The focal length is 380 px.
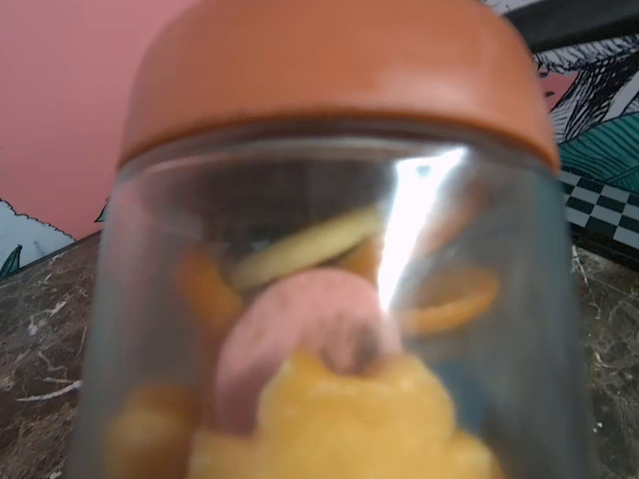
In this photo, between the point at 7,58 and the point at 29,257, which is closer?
the point at 7,58

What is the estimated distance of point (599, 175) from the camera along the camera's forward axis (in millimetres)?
571

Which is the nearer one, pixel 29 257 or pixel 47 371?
pixel 47 371

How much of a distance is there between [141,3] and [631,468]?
0.685 metres

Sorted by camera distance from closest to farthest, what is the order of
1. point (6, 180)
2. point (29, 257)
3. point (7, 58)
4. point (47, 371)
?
point (47, 371) < point (7, 58) < point (6, 180) < point (29, 257)

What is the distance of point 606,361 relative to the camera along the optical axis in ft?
1.225

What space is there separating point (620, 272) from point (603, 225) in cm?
5.8

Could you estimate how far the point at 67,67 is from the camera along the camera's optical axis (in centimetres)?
44.8

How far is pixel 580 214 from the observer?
498 millimetres

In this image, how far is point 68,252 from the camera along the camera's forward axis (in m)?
0.489

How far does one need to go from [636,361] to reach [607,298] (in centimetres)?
7.8

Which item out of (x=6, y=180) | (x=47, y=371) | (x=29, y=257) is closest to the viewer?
(x=47, y=371)

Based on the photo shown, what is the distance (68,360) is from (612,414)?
502 millimetres

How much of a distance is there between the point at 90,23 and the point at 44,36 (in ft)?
0.173

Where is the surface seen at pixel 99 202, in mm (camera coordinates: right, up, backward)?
(-312, 51, -539)

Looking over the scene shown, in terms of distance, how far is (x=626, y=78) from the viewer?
1.619ft

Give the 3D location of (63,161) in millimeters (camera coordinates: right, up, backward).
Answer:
(-329, 96, -486)

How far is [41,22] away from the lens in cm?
41.3

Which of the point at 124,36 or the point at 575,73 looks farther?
the point at 575,73

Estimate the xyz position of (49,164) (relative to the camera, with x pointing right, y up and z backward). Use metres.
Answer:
(-0.340, 0.090, -0.477)

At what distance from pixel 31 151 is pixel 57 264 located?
133 mm

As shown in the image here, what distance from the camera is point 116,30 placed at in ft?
1.537

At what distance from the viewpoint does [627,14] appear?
8.2 cm
